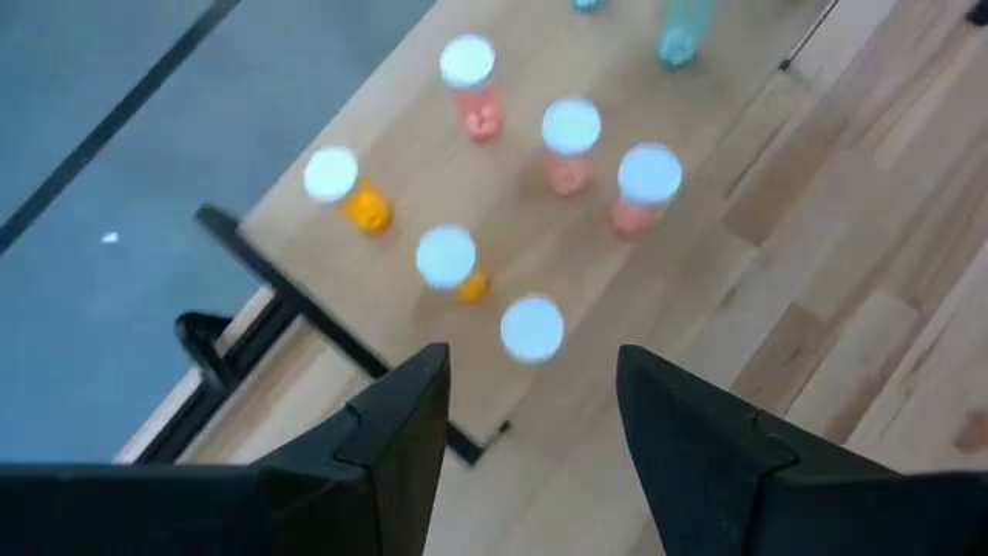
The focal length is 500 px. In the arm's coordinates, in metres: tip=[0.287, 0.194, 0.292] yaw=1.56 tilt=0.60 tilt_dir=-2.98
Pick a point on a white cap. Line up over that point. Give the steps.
White cap: at (533, 325)
Spot straight below the gripper: (554, 396)
Offset right in the picture ~ -0.007 m
Offset up in the picture ~ 0.025 m
Picture right, in the arm's axes = (cos(yaw), sin(yaw)) = (cos(1.56), sin(1.56)) = (0.011, 1.000)
Picture up, in the arm's axes = (-sin(yaw), cos(yaw)) = (-1.000, 0.011)
Move = offset right * picture right + offset up * picture up = -0.007 * (0.011, 1.000) + 0.025 * (-1.000, 0.011) = (-0.025, -0.007) m
Target = tip + move = (0.287, 0.194) + (-0.025, -0.007) = (0.262, 0.187) m
Length of the move = sqrt((-0.025)**2 + (-0.007)**2) = 0.026 m
Lined up already (within 0.02 m)? 0.026 >= 0.02, so no
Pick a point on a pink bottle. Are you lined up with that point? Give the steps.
Pink bottle: at (468, 56)
Spot straight below the gripper: (554, 396)
Offset right in the picture ~ -0.036 m
Offset up in the picture ~ 0.157 m
Picture right, in the arm's axes = (cos(yaw), sin(yaw)) = (cos(1.56), sin(1.56)) = (0.011, 1.000)
Picture up, in the arm's axes = (-sin(yaw), cos(yaw)) = (-1.000, 0.011)
Move = offset right * picture right + offset up * picture up = -0.036 * (0.011, 1.000) + 0.157 * (-1.000, 0.011) = (-0.157, -0.034) m
Target = tip + move = (0.287, 0.194) + (-0.157, -0.034) = (0.130, 0.160) m
Length of the move = sqrt((-0.157)**2 + (-0.034)**2) = 0.161 m
Lined up (within 0.02 m)? 0.161 >= 0.02, so no
